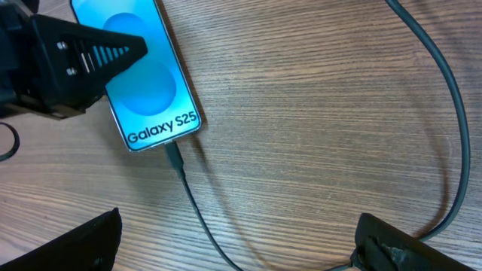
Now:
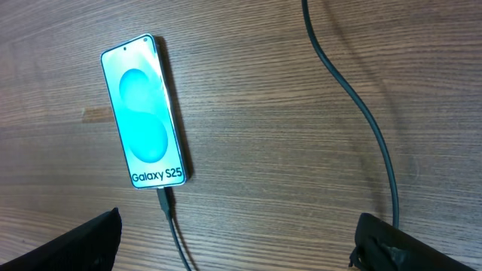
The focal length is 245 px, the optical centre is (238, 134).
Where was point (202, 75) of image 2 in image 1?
[219, 51]
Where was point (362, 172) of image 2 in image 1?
[387, 153]
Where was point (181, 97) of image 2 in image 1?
[197, 75]
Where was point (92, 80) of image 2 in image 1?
hidden
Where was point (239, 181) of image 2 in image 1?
[256, 162]
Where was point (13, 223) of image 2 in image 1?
[36, 199]
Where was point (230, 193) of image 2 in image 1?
[245, 174]
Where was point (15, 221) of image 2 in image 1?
[37, 198]
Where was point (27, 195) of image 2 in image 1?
[47, 173]
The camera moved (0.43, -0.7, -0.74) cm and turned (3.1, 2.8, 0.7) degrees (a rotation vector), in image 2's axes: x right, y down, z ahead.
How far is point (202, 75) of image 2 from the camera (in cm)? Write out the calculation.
Match in image 1: (219, 51)
Lens distortion: small
Without the rotation = (219, 51) rotated by (-3.1, -2.8, -0.7) degrees = (206, 65)
Parallax in y = 65 - 75 = -10 px
Pixels from centre = 65 - 134 = -69 px
Depth = (focal length * move down - pixels from centre * move ahead) / parallax = (245 * (-0.7) - (-69) * (-0.74)) / (-10) = (-171.5 - 51.06) / (-10) = -222.56 / (-10) = 22.3 cm
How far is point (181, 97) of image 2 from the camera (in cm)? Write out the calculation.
Match in image 1: (197, 75)
Lens distortion: small
Without the rotation = (197, 75) rotated by (-3.1, -2.8, -0.7) degrees = (184, 89)
Parallax in y = 89 - 97 = -8 px, too small to triangulate
Estimated depth ~ 23.4 cm
